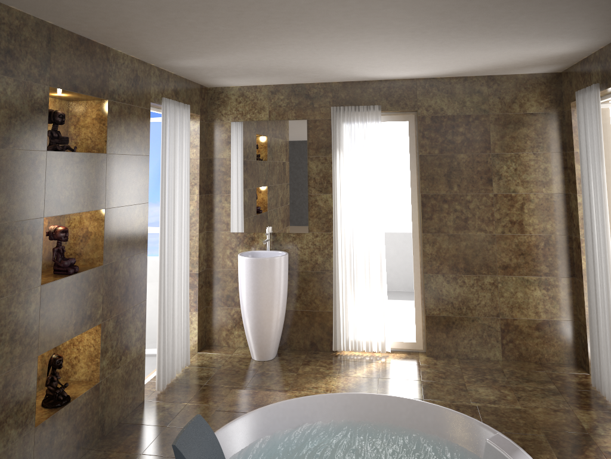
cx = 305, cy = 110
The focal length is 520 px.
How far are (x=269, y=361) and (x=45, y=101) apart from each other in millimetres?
3019

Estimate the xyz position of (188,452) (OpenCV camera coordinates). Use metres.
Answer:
(-0.58, 1.70, 2.57)

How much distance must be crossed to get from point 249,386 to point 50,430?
1.59 m

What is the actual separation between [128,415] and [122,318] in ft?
2.23

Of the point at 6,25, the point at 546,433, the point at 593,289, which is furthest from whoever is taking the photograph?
the point at 593,289

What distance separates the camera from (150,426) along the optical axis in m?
3.39

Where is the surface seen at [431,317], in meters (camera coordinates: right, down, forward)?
(1.12, 1.84, 4.60)

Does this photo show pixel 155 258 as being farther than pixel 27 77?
Yes

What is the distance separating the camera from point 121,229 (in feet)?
11.6

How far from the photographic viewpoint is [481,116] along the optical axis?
4.71 m

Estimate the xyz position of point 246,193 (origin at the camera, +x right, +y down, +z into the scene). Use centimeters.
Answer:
(-57, 81, 502)

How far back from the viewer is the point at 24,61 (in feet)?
8.79

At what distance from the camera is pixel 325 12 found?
9.05 feet

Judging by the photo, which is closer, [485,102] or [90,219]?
[90,219]

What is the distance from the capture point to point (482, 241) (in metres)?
4.59

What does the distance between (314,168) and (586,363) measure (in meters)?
2.77

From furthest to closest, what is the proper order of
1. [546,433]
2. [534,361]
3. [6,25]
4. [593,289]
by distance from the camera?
[534,361], [593,289], [546,433], [6,25]

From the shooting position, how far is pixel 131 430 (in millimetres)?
3342

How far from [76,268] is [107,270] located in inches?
12.5

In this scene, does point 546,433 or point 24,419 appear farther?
point 546,433

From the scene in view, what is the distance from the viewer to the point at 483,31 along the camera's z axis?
3.20 meters

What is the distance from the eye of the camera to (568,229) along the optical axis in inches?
176

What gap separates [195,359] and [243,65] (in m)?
2.65
